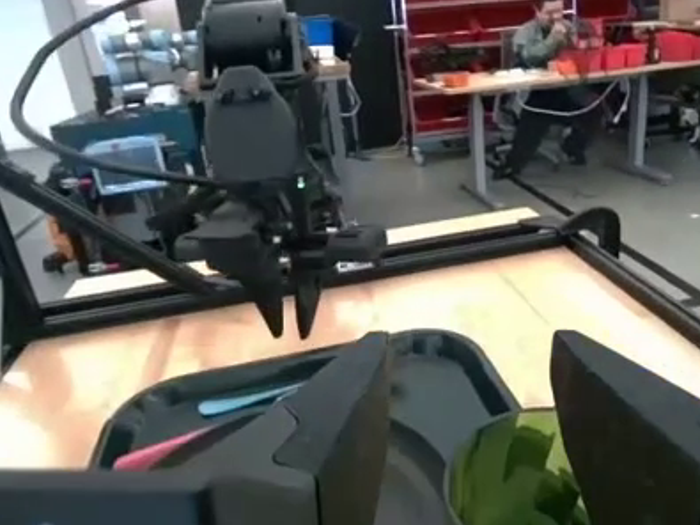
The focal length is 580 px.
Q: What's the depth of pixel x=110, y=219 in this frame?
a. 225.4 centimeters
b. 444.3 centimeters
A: a. 225.4 centimeters
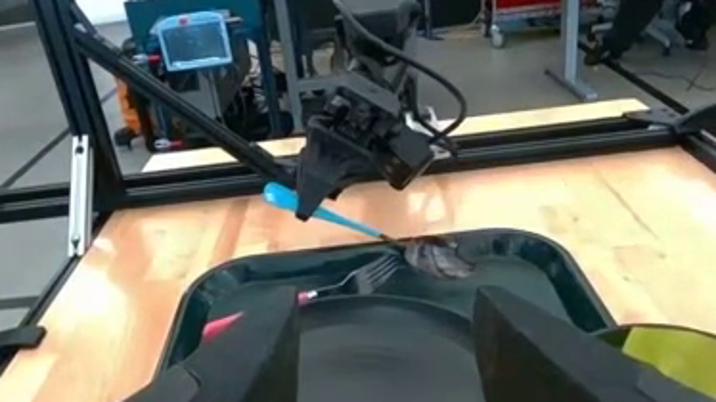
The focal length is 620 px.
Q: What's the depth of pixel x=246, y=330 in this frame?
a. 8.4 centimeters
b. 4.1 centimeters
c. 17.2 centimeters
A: a. 8.4 centimeters
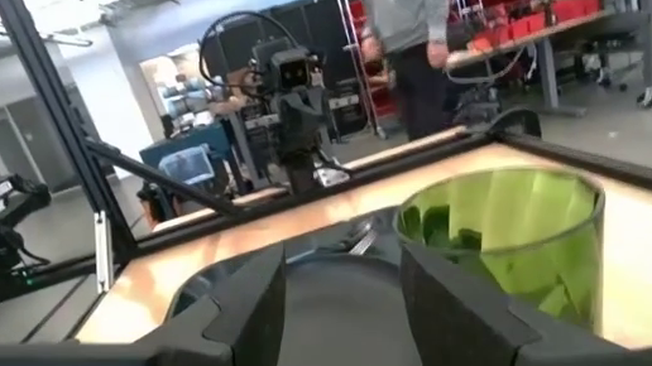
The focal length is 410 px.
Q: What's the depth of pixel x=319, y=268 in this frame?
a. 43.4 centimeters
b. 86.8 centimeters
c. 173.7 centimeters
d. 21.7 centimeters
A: a. 43.4 centimeters
